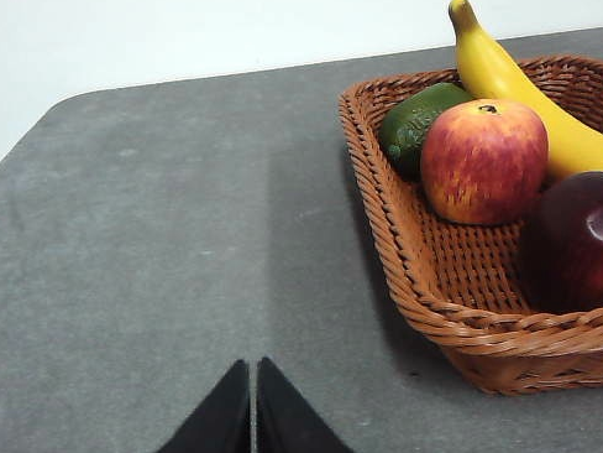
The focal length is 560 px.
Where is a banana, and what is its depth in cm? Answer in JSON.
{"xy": [489, 73], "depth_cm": 38.2}
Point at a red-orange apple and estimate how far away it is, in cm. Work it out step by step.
Location: (484, 152)
Opposite edges: (480, 223), (488, 99)
Size in pixels = √((488 − 480)² + (223 − 99)²) = 124 px
Physical size ≈ 7.2 cm
Distance from the camera = focal length × physical size ÷ size in pixels = 560 × 7.2 ÷ 124 = 32.5 cm
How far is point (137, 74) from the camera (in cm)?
71.3
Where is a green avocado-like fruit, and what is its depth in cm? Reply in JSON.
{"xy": [408, 121], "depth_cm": 37.7}
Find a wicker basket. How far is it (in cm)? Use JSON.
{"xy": [451, 276], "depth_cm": 30.6}
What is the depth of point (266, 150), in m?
0.50
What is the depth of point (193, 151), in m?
0.52
